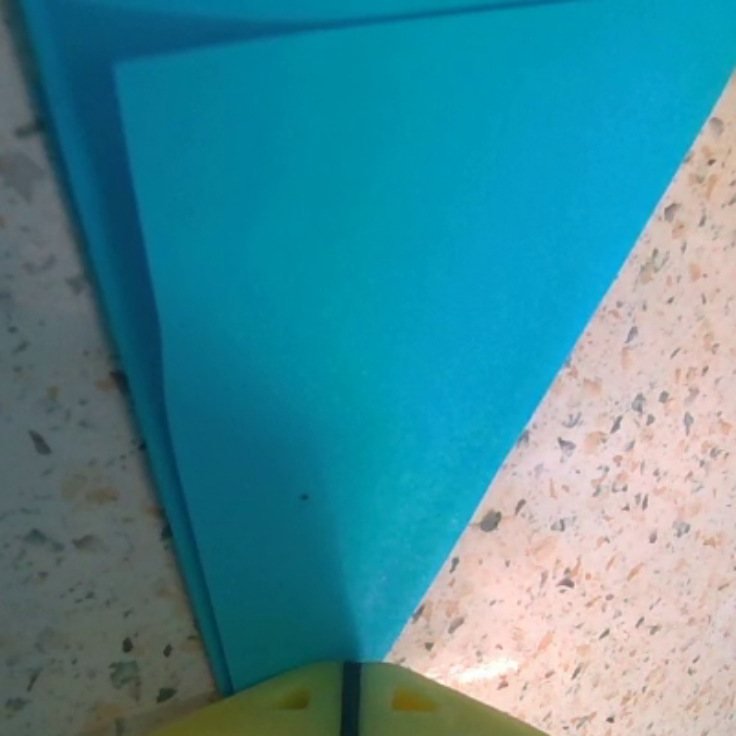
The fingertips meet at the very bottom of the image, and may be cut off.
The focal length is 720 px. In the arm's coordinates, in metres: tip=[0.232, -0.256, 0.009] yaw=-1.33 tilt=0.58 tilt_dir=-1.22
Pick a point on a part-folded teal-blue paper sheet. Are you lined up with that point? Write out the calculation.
Part-folded teal-blue paper sheet: pixel (364, 211)
Where the gripper would land: (341, 691)
Offset right in the image ≈ 0.003 m
Offset up in the image ≈ 0.061 m
Image right, in the arm's axes = (cos(yaw), sin(yaw)) = (cos(-1.33), sin(-1.33)) = (0.238, -0.971)
Image up, in the arm's axes = (-sin(yaw), cos(yaw)) = (0.971, 0.238)
Move = offset right × image right + offset up × image up = 0.003 × (0.238, -0.971) + 0.061 × (0.971, 0.238) = (0.060, 0.012) m
New position = tip + move = (0.232, -0.256) + (0.060, 0.012) = (0.292, -0.244) m
Distance to move = √(0.060² + 0.012²) = 0.061 m
Lined up (within 0.02 m)? 0.061 ≥ 0.02, so no
